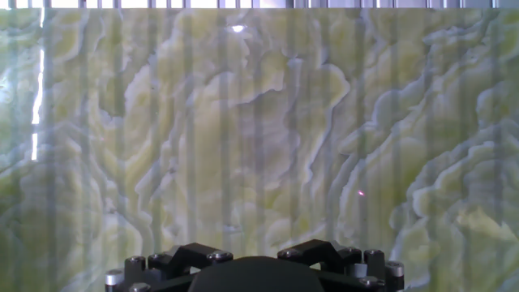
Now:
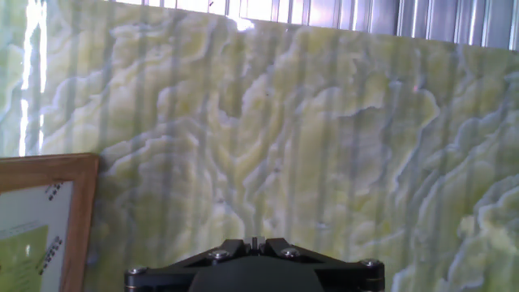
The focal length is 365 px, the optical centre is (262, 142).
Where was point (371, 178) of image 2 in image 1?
[281, 169]
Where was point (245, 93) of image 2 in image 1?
[127, 89]
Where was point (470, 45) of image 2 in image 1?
[378, 8]
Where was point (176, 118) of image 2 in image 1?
[54, 123]
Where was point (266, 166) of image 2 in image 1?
[159, 167]
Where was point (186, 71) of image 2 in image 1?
[61, 72]
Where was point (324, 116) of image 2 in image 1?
[219, 105]
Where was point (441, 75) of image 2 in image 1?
[347, 45]
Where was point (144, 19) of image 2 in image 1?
[12, 22]
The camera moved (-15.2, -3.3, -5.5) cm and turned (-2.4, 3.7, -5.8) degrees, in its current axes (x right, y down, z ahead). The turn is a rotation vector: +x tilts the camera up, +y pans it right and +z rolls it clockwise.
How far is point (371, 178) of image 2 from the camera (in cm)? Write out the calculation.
Same point in image 1: (281, 169)
Lens distortion: small
With the camera's turn undone = (281, 169) rotated by (2.4, -3.7, 5.8) degrees = (255, 154)
Disparity in x = 255 − 371 = -116 px
Pixels from centre = 255 − 262 = -7 px
Depth = (focal length × move right − pixels from centre × move ahead) ÷ disparity = (365 × (-15.2) − (-7) × (-5.5)) ÷ (-116) = (-5548 − 38.5) ÷ (-116) = -5586.5 ÷ (-116) = 48.2 cm
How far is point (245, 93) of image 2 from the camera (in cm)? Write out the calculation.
Same point in image 1: (127, 89)
Lens distortion: small
With the camera's turn undone = (127, 89) rotated by (2.4, -3.7, 5.8) degrees = (105, 57)
Disparity in x = 105 − 245 = -140 px
Pixels from centre = 105 − 262 = -157 px
Depth = (focal length × move right − pixels from centre × move ahead) ÷ disparity = (365 × (-15.2) − (-157) × (-5.5)) ÷ (-140) = (-5548 − 863.5) ÷ (-140) = -6411.5 ÷ (-140) = 45.8 cm
